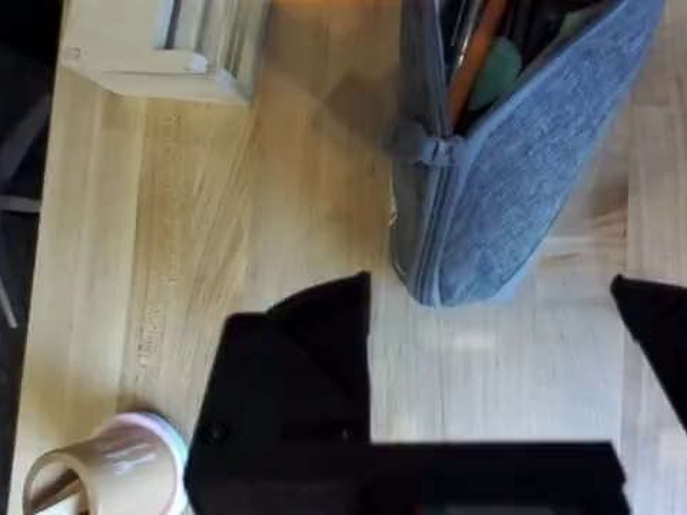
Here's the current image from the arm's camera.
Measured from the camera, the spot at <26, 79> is 68 inches away.
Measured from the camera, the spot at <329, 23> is 14 inches away.
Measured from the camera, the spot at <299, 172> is 14 inches away.
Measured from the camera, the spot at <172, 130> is 15 inches away.
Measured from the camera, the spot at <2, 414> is 63 inches away.
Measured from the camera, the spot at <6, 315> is 60 inches away.
